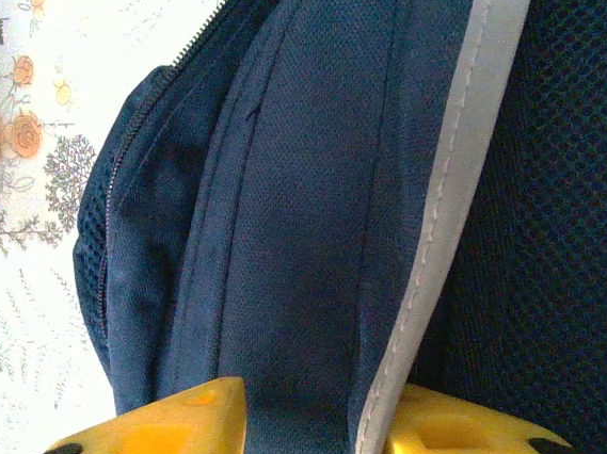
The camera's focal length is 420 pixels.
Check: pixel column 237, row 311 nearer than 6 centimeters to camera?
no

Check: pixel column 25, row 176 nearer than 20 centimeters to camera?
no

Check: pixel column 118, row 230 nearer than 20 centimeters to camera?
yes

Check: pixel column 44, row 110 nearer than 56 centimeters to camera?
yes

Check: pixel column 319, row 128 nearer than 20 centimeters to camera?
yes

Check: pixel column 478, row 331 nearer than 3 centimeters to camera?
no

